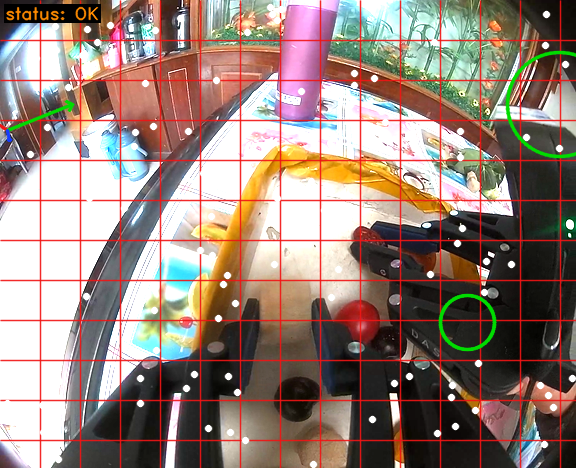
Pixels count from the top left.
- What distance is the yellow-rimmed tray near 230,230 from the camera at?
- 11.3 cm.
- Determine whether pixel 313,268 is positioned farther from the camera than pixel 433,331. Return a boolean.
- True
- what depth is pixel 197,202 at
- 17.7 cm.
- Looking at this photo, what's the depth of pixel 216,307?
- It's 10.0 cm away.
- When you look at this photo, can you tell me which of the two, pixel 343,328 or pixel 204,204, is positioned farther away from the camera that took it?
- It would be pixel 204,204.
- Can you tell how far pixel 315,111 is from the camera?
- It's roughly 27.8 cm from the lens.
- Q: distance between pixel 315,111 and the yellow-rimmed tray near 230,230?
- approx 26.3 cm
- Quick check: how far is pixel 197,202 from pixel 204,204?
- 0.8 cm or so.
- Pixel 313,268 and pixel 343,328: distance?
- roughly 7.1 cm
